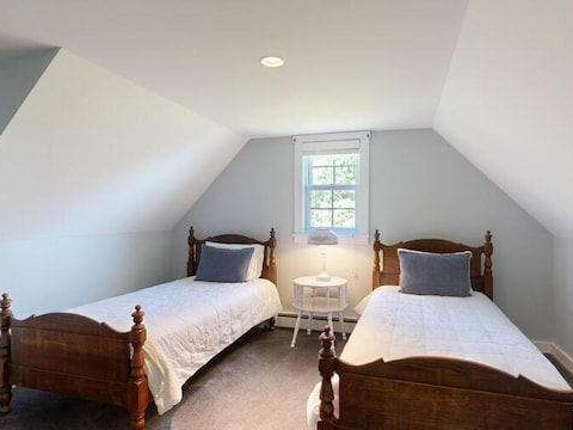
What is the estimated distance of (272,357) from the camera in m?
3.34

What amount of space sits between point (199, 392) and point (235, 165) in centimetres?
257

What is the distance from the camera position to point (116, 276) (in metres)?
3.94

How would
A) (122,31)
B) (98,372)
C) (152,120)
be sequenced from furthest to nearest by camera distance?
(152,120) → (98,372) → (122,31)

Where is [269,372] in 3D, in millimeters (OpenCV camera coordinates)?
(-136, 1298, 3043)

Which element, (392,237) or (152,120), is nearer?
(152,120)

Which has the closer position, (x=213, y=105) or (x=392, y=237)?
(x=213, y=105)

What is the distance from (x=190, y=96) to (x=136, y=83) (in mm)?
393

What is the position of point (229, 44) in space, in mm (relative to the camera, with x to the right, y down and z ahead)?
(-298, -908, 1977)

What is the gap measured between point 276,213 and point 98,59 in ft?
8.13

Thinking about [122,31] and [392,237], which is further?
[392,237]

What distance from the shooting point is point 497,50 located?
5.38 ft

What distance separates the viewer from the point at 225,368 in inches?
123

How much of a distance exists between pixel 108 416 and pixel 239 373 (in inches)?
38.3

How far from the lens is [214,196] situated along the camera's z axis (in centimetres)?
456

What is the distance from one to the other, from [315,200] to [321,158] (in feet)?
1.60

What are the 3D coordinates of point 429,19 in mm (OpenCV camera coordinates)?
(671, -914, 1677)

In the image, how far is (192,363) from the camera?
2.58 metres

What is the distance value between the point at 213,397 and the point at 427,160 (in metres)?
2.94

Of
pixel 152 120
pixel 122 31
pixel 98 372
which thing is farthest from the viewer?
pixel 152 120

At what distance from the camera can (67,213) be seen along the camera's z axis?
3.16 meters

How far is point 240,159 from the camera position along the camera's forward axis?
444 centimetres

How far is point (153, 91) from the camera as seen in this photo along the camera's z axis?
8.86ft
